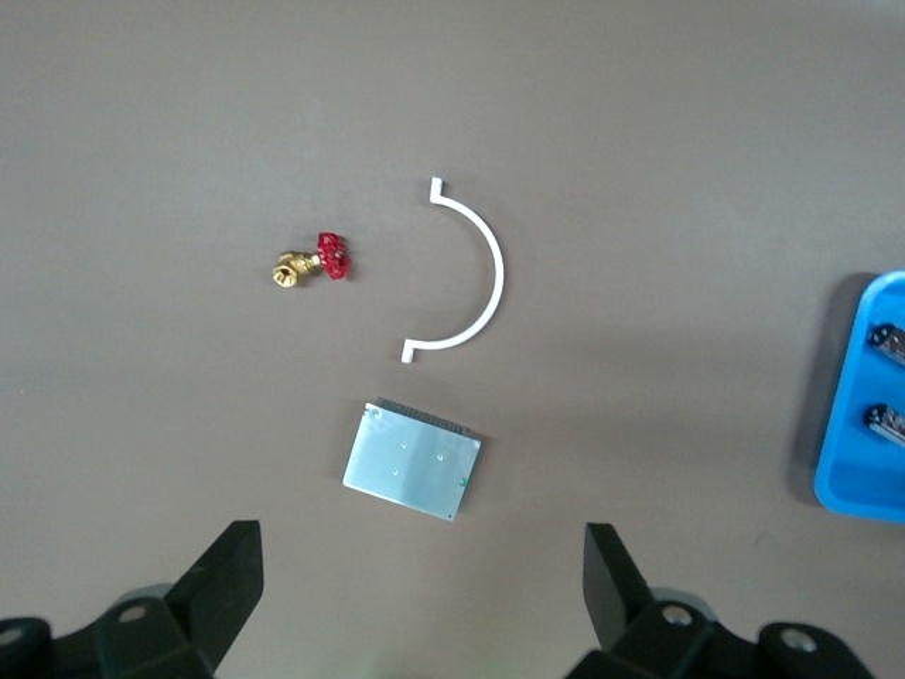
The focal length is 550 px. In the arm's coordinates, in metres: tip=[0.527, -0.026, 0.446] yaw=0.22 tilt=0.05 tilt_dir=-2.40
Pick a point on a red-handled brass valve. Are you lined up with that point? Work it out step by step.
Red-handled brass valve: pixel (331, 258)
Where the gripper would land: (467, 354)
Offset right in the image ≈ -0.135 m
Offset up in the image ≈ 0.108 m
Image right, in the arm's axes = (cos(yaw), sin(yaw)) = (cos(0.22), sin(0.22)) = (0.976, 0.218)
Image up, in the arm's axes = (-sin(yaw), cos(yaw)) = (-0.218, 0.976)
Move = offset right * image right + offset up * image up = -0.135 * (0.976, 0.218) + 0.108 * (-0.218, 0.976) = (-0.155, 0.076) m
New position = tip + move = (0.527, -0.026) + (-0.155, 0.076) = (0.372, 0.050) m
Distance to move = sqrt((-0.155)^2 + 0.076^2) = 0.173 m
Lined up (within 0.02 m)? 0.173 >= 0.02, so no
